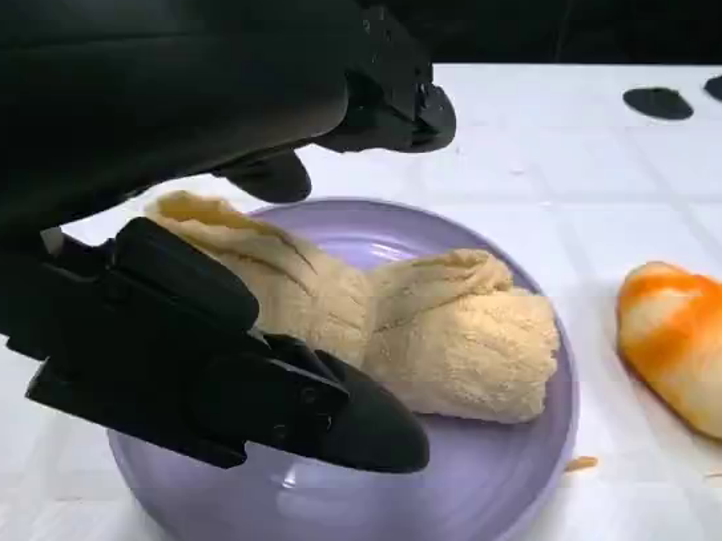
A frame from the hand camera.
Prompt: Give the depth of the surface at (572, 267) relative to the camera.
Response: Close to 296 millimetres.

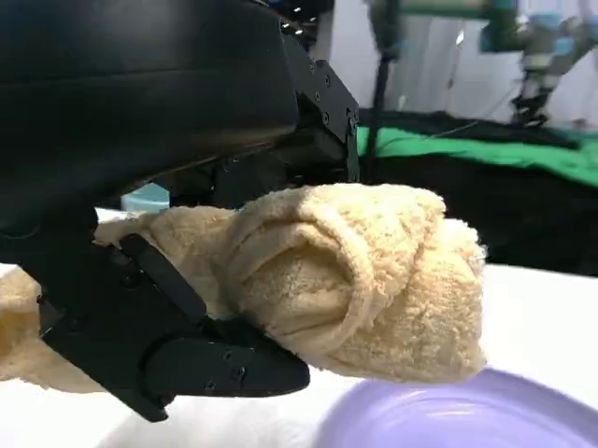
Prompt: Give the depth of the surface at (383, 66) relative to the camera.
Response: Close to 694 millimetres.

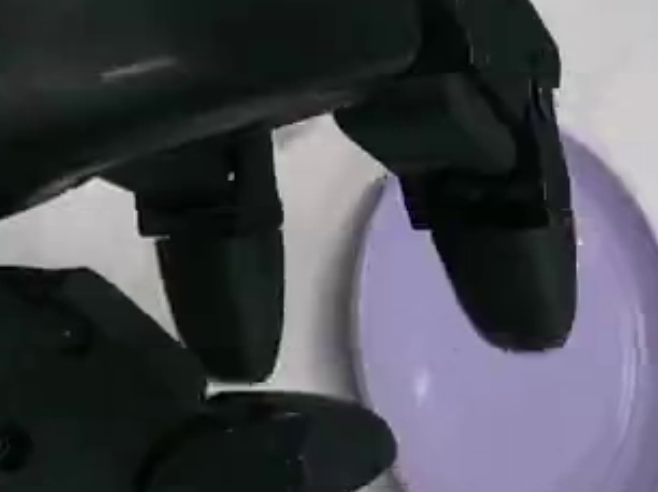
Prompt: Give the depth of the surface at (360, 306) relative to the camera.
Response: Close to 313 millimetres.

